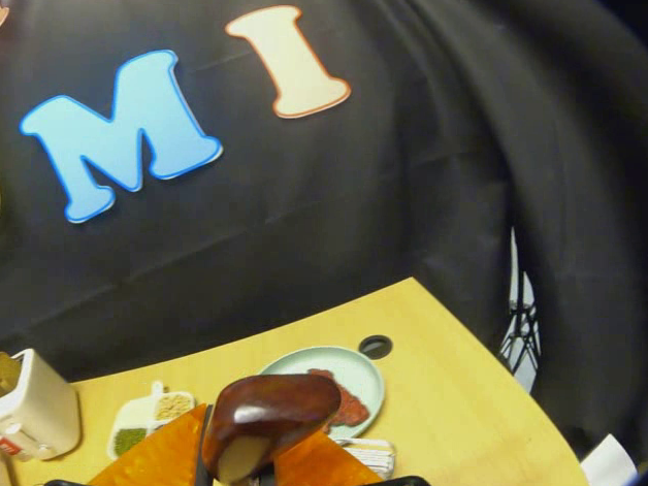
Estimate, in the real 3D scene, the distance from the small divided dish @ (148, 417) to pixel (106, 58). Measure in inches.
30.6 in

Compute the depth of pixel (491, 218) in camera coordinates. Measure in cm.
71.9 cm

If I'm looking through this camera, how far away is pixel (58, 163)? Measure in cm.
47.7 cm

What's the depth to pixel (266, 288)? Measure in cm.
69.9 cm

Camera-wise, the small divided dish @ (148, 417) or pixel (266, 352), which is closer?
the small divided dish @ (148, 417)

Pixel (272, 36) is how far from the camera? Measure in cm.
54.9 cm

